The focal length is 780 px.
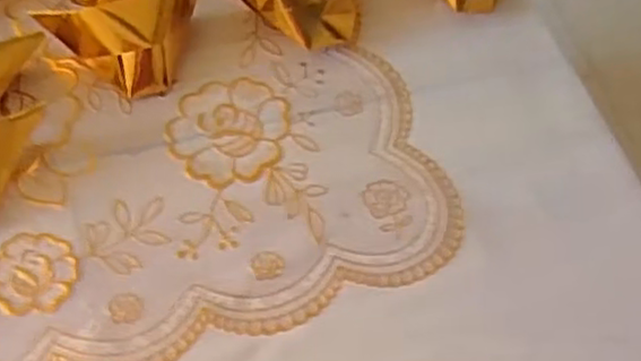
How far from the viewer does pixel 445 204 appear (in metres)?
0.456

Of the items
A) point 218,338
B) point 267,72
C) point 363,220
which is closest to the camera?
point 218,338

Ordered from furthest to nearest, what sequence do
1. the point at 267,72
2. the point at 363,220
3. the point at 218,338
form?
the point at 267,72
the point at 363,220
the point at 218,338

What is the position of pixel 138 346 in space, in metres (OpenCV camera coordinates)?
(-0.094, 0.085, 0.395)

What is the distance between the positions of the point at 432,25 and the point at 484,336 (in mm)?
212

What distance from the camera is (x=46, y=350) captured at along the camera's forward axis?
1.272 feet

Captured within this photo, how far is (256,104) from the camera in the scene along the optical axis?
18.71 inches

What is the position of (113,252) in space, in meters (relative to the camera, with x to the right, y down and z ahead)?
(-0.113, 0.039, 0.418)

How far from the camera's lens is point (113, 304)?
40.5cm

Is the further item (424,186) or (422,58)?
(422,58)

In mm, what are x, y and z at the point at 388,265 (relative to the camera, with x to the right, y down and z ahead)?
(37, 47, 432)

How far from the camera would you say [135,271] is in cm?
41.5

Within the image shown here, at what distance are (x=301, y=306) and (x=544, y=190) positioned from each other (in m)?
0.163

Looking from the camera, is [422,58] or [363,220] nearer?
[363,220]

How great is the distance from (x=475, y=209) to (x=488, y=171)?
2.8 cm

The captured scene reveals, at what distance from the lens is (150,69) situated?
0.469m

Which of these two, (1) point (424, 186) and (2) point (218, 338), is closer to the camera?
(2) point (218, 338)

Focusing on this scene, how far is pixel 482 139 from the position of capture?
482mm

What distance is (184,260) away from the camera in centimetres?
42.1

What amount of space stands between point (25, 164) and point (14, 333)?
0.320 ft

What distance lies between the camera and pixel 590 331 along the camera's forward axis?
1.418 feet

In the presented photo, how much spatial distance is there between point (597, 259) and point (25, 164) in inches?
12.94

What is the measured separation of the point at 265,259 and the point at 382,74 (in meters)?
0.147
